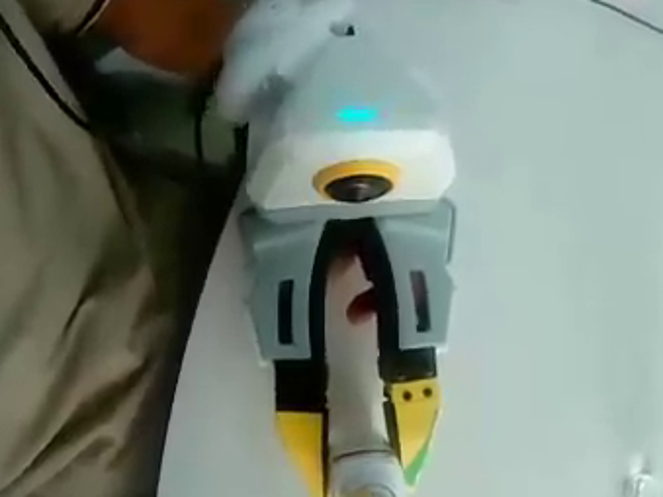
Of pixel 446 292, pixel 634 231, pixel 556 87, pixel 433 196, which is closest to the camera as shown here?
pixel 433 196

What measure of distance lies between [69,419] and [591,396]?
353 millimetres

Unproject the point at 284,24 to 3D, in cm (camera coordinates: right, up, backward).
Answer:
(-1.7, 7.3, -12.1)

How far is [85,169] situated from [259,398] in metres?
0.19

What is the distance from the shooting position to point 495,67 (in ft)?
0.95

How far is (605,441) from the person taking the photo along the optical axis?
0.22 metres

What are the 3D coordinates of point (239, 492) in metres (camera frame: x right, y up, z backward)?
(-0.059, -0.140, -0.211)

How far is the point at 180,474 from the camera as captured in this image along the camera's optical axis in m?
0.21

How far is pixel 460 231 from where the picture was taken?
0.25 m

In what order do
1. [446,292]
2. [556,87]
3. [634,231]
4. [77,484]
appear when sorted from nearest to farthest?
[446,292] → [77,484] → [634,231] → [556,87]

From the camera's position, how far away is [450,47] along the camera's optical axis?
0.956ft

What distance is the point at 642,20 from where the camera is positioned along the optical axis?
0.33 metres

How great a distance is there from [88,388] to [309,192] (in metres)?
0.20

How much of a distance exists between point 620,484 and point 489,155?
0.26 meters

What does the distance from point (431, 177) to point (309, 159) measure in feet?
0.13

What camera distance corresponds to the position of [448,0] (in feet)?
1.01

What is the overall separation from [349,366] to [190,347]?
0.10 metres

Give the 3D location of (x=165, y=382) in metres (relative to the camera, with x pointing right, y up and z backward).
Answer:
(-0.113, -0.084, -0.250)

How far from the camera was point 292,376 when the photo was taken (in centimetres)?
16.3

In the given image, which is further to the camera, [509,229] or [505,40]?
[505,40]

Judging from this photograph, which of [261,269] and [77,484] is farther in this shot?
[77,484]

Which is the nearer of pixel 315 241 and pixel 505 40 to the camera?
pixel 315 241

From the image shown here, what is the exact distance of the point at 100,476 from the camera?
225mm
